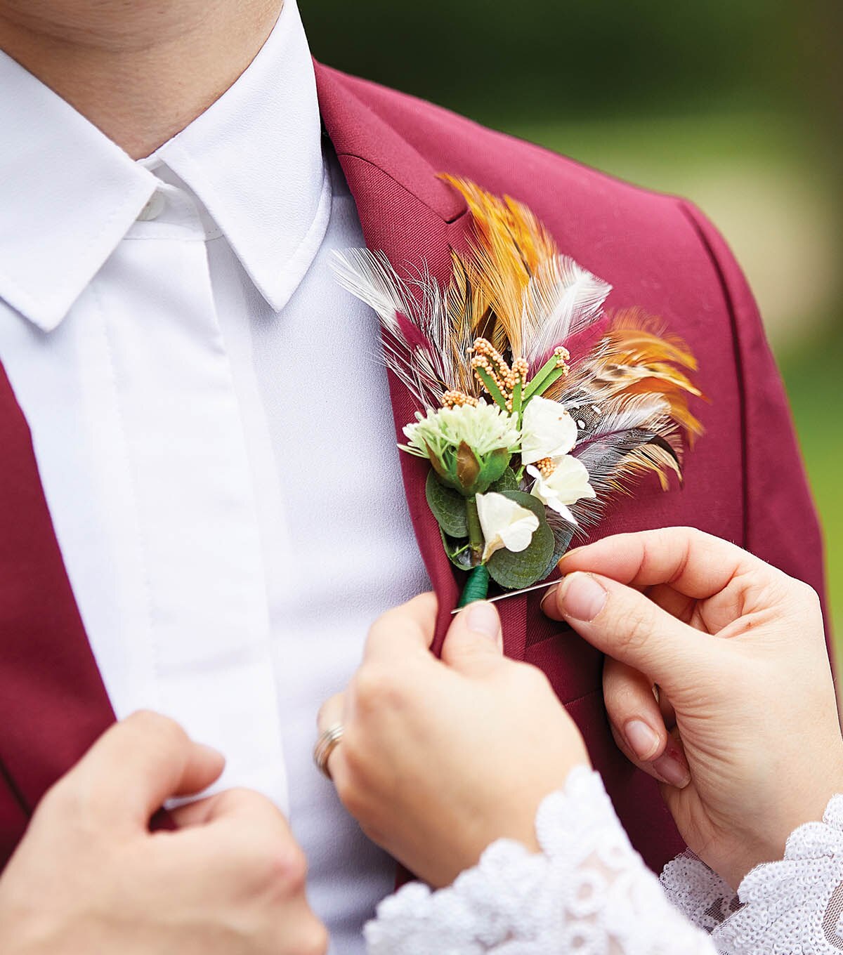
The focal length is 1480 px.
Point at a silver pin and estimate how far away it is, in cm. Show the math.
Position in the image: (516, 593)
Edge pixels: (451, 612), (563, 578)
Size in pixels = √((563 − 451)² + (612 − 578)²) = 117 px
Real size ≈ 4.1 cm
Distance from the camera = focal length × real size / size in pixels = 1480 × 4.1 / 117 = 51.9 cm
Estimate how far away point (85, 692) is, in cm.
44.9
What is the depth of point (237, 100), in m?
0.514
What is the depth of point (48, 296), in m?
0.481
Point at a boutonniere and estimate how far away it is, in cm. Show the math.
Position in the image: (523, 392)
Edge pixels: (445, 177), (577, 532)
Size in pixels = √((577 − 445)² + (532 − 177)²) = 379 px
Real size ≈ 13.5 cm
Distance from the camera = focal length × real size / size in pixels = 1480 × 13.5 / 379 = 52.7 cm
